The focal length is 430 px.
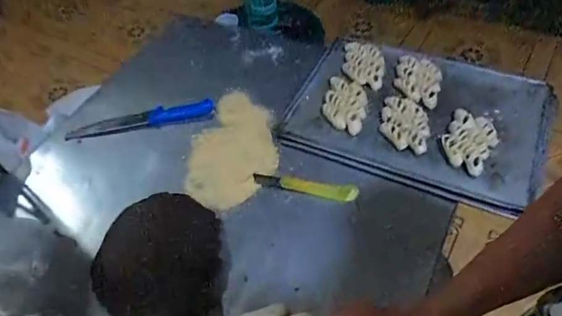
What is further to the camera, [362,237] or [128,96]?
[128,96]

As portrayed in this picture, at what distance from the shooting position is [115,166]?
0.865 metres

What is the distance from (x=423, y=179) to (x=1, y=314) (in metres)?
0.687

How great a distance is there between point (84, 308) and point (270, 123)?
1.505 feet

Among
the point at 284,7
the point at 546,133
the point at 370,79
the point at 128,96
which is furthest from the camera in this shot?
the point at 284,7

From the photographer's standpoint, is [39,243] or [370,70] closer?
[39,243]

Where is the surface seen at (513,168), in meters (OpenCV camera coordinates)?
(0.380, 0.017, 0.694)

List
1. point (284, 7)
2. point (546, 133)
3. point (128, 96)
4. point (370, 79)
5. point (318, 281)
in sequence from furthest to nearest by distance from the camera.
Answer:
point (284, 7)
point (128, 96)
point (370, 79)
point (546, 133)
point (318, 281)

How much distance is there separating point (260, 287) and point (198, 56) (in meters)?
0.464

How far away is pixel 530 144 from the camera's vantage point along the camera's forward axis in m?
0.720

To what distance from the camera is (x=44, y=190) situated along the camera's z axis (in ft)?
2.780

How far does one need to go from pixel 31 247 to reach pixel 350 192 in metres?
0.522

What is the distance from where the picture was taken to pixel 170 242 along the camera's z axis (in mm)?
666

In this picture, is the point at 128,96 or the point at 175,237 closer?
the point at 175,237

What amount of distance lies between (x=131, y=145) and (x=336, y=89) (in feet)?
1.403

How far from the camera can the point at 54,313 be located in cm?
64.2

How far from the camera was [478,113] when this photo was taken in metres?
0.776

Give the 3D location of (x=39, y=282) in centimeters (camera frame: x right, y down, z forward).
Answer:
(-36.9, 19.0, 65.1)

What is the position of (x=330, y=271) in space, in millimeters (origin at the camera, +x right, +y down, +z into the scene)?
(78, 178, 664)

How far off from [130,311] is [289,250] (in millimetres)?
260

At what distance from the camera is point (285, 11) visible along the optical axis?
4.406ft

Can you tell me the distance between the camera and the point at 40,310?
2.101ft

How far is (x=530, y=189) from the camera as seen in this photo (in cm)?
68.1
